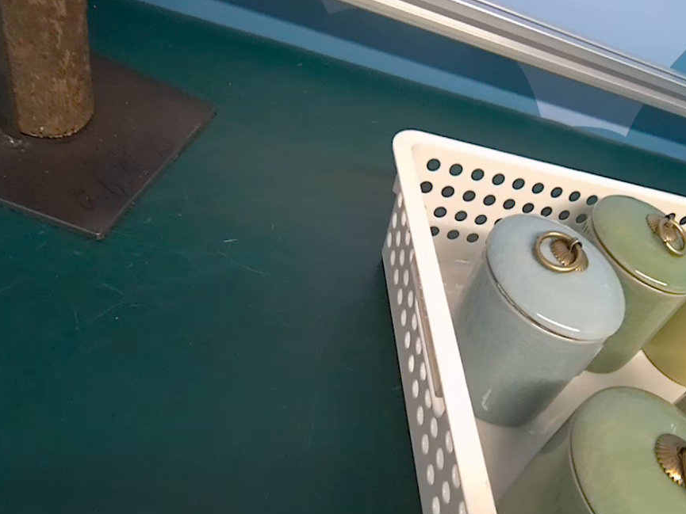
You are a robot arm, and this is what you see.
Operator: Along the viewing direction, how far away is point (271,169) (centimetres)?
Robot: Roughly 38.4 cm.
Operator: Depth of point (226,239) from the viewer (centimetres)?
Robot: Roughly 33.4 cm.
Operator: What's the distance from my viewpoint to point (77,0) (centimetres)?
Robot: Roughly 31.8 cm.
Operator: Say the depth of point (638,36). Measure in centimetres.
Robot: Roughly 50.8 cm.
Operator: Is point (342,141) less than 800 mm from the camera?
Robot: Yep.
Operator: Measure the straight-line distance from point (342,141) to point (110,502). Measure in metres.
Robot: Roughly 0.272 m.
